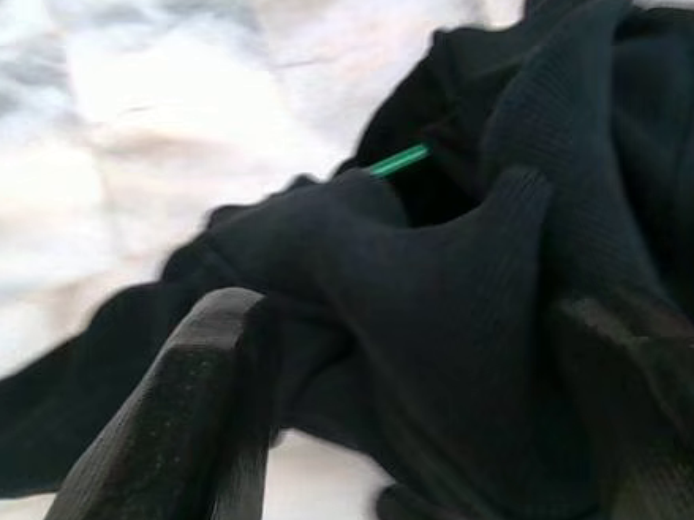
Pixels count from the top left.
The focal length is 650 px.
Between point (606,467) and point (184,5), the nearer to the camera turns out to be point (606,467).
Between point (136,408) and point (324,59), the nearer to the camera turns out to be point (136,408).
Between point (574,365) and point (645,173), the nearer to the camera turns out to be point (574,365).
